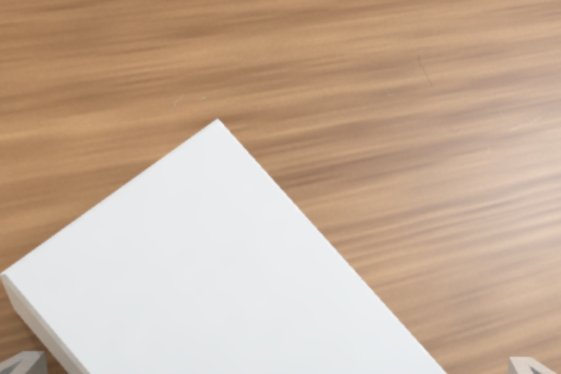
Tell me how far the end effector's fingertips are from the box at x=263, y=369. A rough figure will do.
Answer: 0.01 metres
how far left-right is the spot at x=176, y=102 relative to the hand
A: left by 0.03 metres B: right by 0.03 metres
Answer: A: left by 0.03 metres
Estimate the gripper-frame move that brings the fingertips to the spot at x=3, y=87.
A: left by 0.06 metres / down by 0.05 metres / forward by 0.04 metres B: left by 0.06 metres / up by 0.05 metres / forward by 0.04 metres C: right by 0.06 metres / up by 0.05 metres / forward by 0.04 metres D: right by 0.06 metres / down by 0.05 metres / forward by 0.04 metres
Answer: B: left by 0.06 metres / up by 0.05 metres / forward by 0.04 metres
